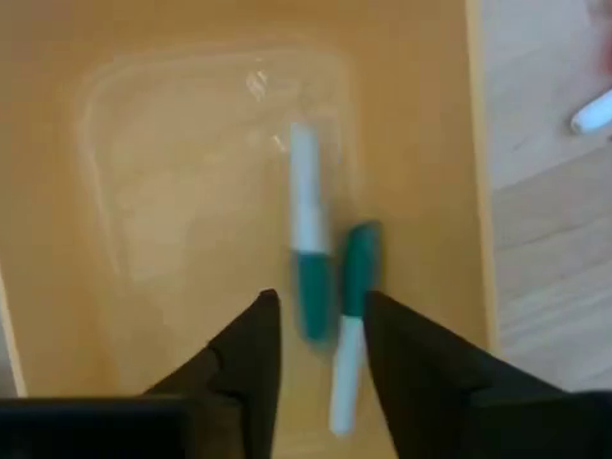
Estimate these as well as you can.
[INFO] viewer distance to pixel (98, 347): 149 mm
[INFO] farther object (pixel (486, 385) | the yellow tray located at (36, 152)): The yellow tray located at (36, 152)
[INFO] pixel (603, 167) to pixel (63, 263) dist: 212 mm
